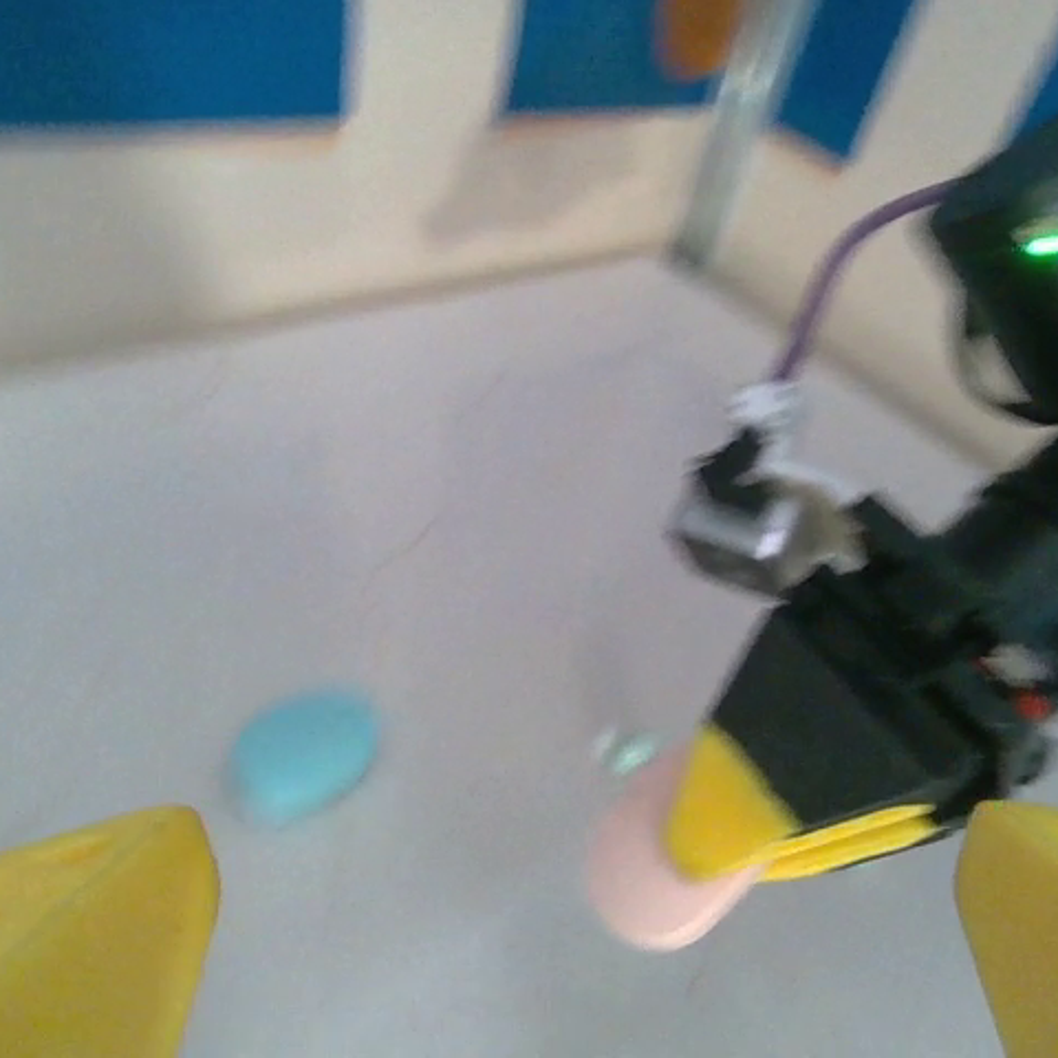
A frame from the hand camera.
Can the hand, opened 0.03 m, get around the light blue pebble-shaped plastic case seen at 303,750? no
